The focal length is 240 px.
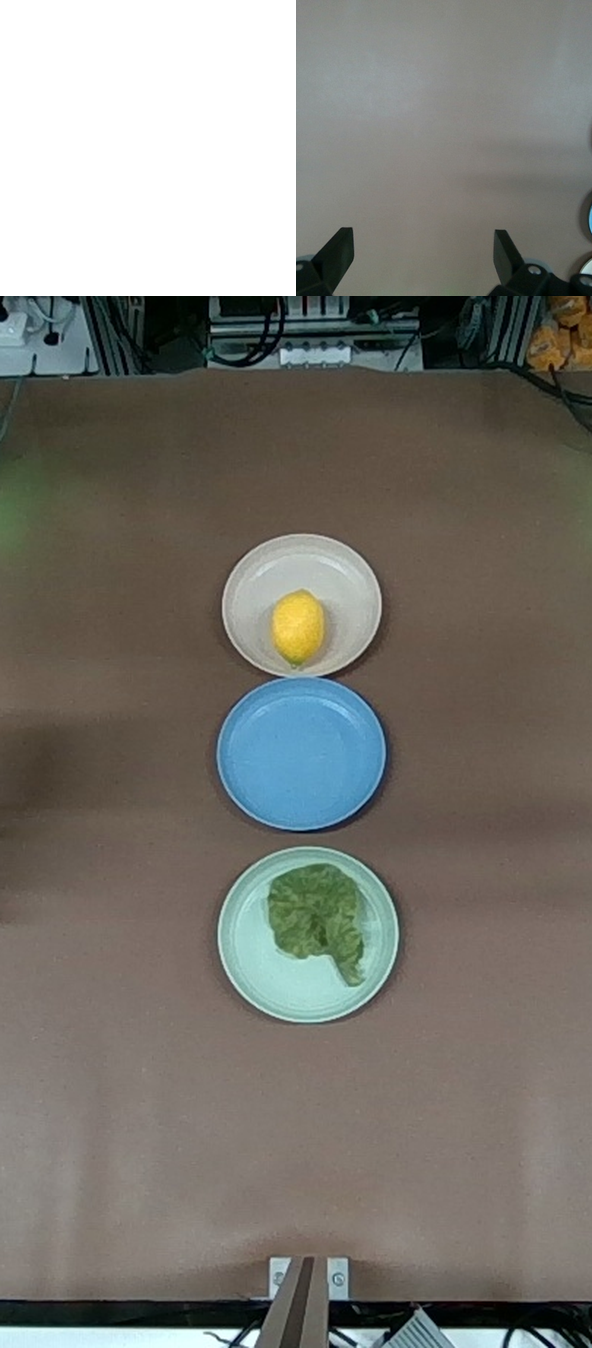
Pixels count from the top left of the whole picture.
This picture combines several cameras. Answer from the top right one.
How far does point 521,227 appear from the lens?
0.647 m

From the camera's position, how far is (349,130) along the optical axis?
0.611 metres

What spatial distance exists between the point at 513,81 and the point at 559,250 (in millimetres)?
475

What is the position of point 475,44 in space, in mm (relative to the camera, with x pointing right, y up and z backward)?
(75, 251, -580)

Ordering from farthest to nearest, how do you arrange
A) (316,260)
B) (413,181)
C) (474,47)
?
(413,181), (474,47), (316,260)

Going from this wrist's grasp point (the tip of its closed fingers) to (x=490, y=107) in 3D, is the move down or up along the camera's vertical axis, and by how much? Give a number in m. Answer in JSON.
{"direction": "up", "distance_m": 0.165}

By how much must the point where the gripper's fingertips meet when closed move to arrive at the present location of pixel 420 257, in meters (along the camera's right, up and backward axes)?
(-0.053, -0.242, -0.498)

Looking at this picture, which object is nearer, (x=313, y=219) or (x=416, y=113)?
(x=416, y=113)

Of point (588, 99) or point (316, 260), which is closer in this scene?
point (316, 260)

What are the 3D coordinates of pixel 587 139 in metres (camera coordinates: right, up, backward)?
(0.365, 0.023, -0.612)

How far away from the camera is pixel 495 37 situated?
57.8 cm

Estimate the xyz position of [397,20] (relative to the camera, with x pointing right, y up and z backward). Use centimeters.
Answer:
(-11.2, 30.7, -57.4)

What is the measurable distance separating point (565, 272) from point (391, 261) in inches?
19.27

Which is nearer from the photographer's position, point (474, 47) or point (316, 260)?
point (316, 260)

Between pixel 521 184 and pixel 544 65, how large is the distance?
0.304 meters

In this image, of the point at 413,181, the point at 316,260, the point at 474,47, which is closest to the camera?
the point at 316,260

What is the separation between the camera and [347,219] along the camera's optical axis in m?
0.646

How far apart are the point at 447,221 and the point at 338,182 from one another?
1.024ft

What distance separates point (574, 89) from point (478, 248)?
48.2cm

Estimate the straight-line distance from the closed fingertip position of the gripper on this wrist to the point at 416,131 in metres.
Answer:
0.464

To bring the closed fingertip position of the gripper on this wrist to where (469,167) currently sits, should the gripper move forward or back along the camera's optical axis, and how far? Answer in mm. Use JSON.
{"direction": "forward", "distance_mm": 461}

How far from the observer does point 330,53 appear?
0.585 metres

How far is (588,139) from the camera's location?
0.613 meters

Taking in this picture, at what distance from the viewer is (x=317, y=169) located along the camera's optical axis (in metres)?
0.626

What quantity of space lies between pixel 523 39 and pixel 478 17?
11.9cm

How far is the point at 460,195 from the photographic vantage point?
25.01 inches

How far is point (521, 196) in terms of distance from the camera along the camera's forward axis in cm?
63.4
